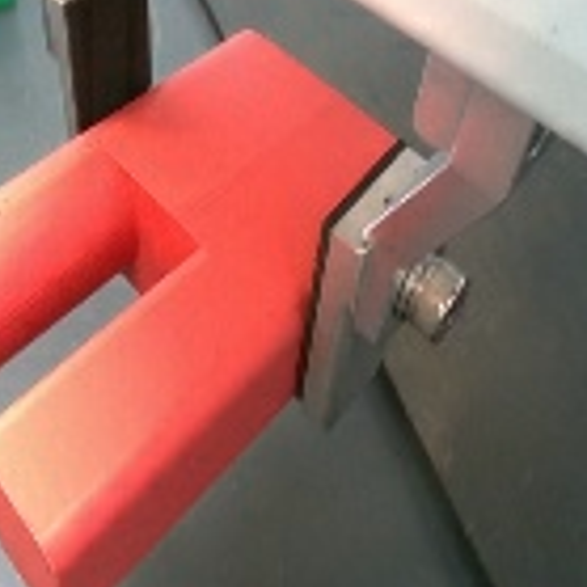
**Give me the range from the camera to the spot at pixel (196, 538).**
It's about 20.2 centimetres away.

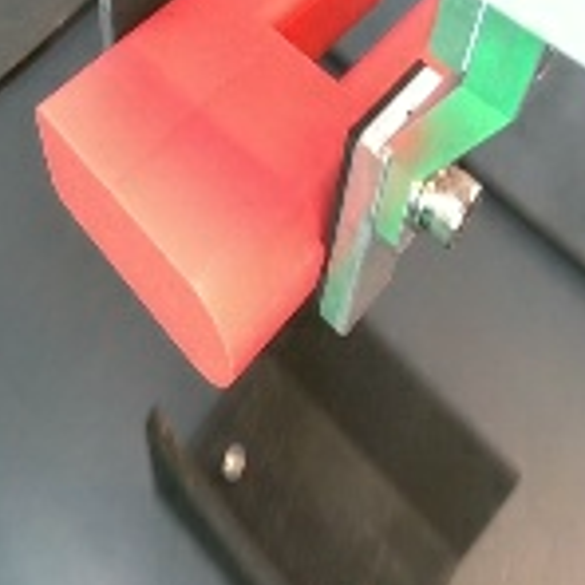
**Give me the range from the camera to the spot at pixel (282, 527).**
It's about 28.4 centimetres away.

